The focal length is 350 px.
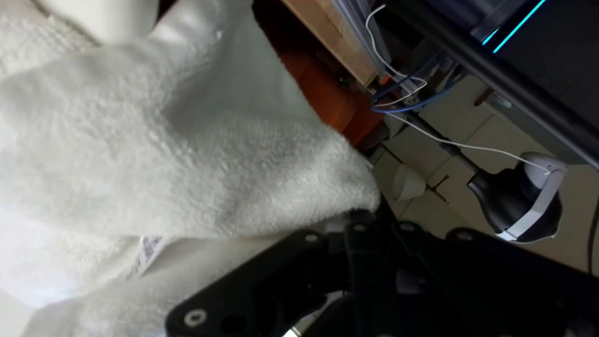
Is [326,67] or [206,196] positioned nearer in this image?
[206,196]

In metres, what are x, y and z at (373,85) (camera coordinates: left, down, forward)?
(-0.222, -0.251, 1.048)

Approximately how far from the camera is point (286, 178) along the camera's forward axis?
0.147m

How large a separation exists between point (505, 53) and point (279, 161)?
345 millimetres

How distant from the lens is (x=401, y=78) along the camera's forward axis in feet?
2.817

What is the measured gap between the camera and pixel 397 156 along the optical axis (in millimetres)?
2658

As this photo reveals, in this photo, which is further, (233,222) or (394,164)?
(394,164)

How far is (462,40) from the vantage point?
372 millimetres

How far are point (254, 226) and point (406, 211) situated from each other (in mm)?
2504

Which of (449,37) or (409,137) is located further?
(409,137)

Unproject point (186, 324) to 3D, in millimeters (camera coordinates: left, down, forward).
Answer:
(27, 37, 83)

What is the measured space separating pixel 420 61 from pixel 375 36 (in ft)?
0.366

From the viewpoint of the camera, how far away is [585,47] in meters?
0.351

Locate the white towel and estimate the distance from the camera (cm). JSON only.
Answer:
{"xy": [187, 164], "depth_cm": 13.4}

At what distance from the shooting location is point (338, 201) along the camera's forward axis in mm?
145

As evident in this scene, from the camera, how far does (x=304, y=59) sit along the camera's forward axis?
1186 mm

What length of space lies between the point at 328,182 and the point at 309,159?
13 millimetres

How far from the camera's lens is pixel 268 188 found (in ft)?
0.478
